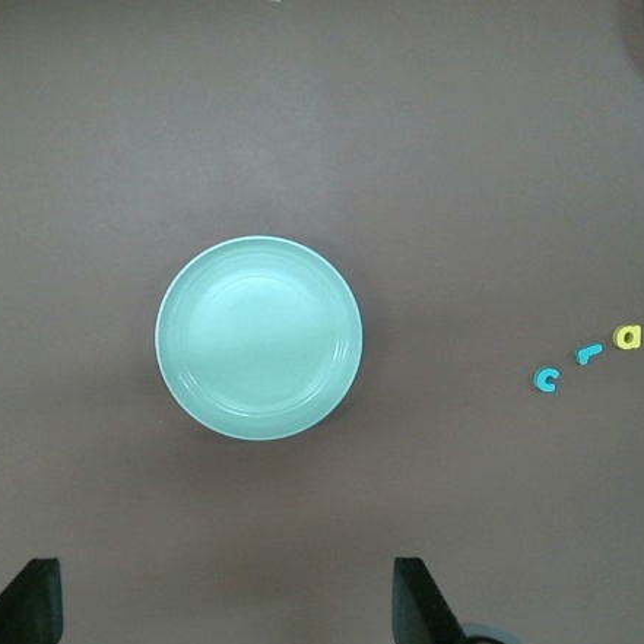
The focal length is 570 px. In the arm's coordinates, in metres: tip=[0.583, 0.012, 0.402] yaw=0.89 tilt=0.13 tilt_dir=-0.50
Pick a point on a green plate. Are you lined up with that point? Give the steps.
Green plate: pixel (260, 338)
Where the gripper would land: (243, 331)
Gap right in the image: about 0.016 m
Gap up in the image: about -0.007 m
Image right, in the arm's axes = (cos(yaw), sin(yaw)) = (cos(0.89), sin(0.89)) = (0.629, 0.777)
Image up, in the arm's axes = (-sin(yaw), cos(yaw)) = (-0.777, 0.629)
Move = gap right * image right + gap up * image up = 0.016 * (0.629, 0.777) + (-0.007) * (-0.777, 0.629) = (0.016, 0.008) m
New position = tip + move = (0.583, 0.012) + (0.016, 0.008) = (0.599, 0.020) m
Distance to move = sqrt(0.016^2 + 0.008^2) = 0.018 m
Lined up (within 0.02 m)? 0.018 < 0.02, so yes
